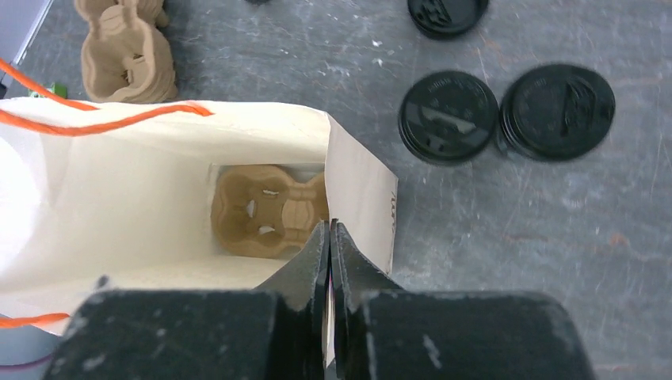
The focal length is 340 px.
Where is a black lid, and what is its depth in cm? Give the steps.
Pixel: (448, 110)
Opposite edges: (399, 117), (497, 117)
Span in the image = 497 - 399 = 98 px
Physical span ~ 8.5 cm
Depth = focal length * physical span / span in the image = 340 * 8.5 / 98 = 29.5 cm
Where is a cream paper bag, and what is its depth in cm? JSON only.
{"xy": [105, 194], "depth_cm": 27.5}
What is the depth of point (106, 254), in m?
0.279
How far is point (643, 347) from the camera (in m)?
0.354
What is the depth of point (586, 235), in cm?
37.1
